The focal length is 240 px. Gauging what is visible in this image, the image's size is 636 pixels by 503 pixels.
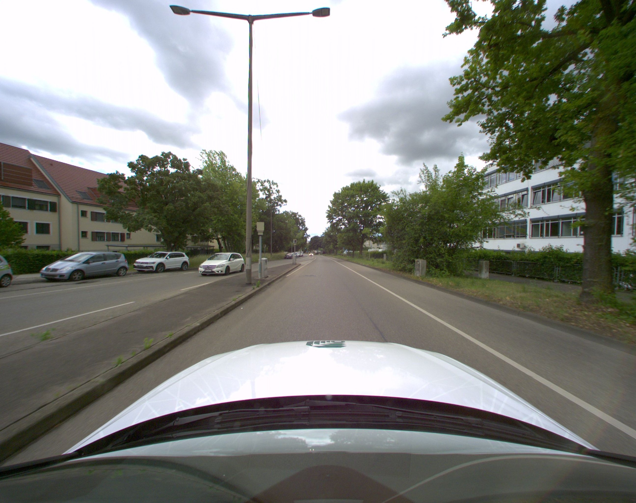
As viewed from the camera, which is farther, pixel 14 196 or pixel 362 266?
pixel 14 196

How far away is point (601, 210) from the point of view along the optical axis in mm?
5469

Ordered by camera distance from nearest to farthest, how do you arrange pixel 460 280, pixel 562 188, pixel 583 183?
1. pixel 583 183
2. pixel 562 188
3. pixel 460 280

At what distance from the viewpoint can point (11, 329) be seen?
480cm

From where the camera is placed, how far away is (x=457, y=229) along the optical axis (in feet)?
40.0

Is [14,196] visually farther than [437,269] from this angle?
Yes

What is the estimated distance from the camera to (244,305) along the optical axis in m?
6.88

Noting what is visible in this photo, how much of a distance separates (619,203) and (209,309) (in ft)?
28.3

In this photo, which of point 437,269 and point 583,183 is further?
point 437,269

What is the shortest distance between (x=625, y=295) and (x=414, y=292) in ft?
16.2

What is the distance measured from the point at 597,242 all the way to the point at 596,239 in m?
0.09

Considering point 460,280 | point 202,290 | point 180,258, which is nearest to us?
point 202,290

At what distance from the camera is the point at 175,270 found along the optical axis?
20369 mm

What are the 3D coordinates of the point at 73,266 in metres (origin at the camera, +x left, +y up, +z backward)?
(13.68, -0.90, -13.07)

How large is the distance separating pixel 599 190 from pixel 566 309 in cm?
287

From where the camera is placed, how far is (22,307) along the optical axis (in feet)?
22.2

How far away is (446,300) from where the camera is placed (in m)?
7.30

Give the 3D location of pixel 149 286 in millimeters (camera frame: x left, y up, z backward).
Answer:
(7971, -1623, -10931)

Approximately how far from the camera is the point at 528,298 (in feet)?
20.8

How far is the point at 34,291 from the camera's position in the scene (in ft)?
31.8

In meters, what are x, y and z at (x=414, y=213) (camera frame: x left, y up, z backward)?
(-5.53, 2.15, -14.25)

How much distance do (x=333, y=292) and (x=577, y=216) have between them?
23.0 ft

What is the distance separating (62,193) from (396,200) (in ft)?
139
